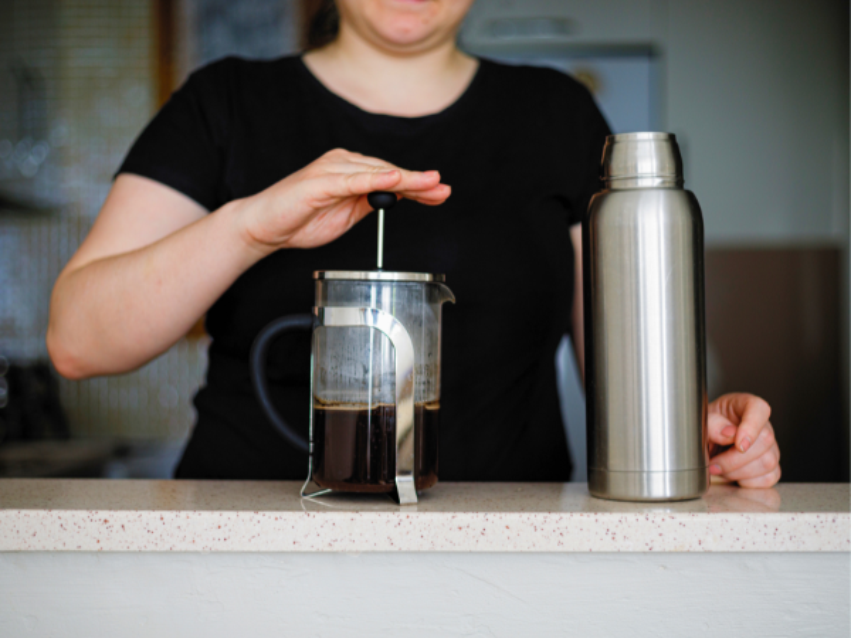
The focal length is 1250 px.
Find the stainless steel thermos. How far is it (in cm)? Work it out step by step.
Pixel: (646, 326)
Endpoints: (640, 133), (648, 499)
Size in pixels = sqrt((648 - 640)^2 + (499 - 133)^2) = 366 px
Real size ≈ 26.5 cm
Depth = focal length * real size / size in pixels = 1250 * 26.5 / 366 = 90.5 cm
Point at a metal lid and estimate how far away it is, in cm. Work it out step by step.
Pixel: (377, 275)
Endpoints: (314, 274), (444, 277)
Size in pixels = sqrt((444 - 314)^2 + (277 - 274)^2) = 130 px
Real size ≈ 9.4 cm
Depth = focal length * real size / size in pixels = 1250 * 9.4 / 130 = 90.4 cm
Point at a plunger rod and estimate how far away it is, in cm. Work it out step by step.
Pixel: (380, 207)
Endpoints: (379, 270), (382, 190)
Size in pixels = sqrt((382 - 379)^2 + (270 - 190)^2) = 80 px
Real size ≈ 5.9 cm
Depth = focal length * real size / size in pixels = 1250 * 5.9 / 80 = 92.2 cm
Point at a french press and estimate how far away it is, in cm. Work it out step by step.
Pixel: (368, 380)
Endpoints: (362, 491), (376, 193)
Size in pixels = sqrt((376 - 362)^2 + (491 - 193)^2) = 298 px
Real size ≈ 21.9 cm
Depth = focal length * real size / size in pixels = 1250 * 21.9 / 298 = 91.9 cm
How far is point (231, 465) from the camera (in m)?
1.288
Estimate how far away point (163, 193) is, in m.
1.223
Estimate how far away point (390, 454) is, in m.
0.921
